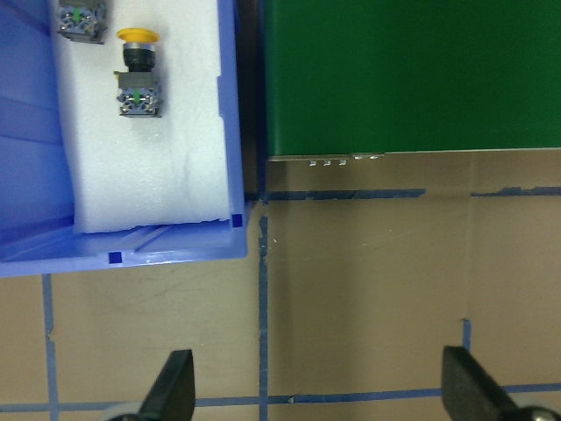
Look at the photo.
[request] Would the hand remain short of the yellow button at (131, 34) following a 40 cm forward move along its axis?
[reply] No.
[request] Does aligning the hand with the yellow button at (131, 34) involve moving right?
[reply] No.
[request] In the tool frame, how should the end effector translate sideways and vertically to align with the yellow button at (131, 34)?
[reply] 15.7 cm left, 19.8 cm up.
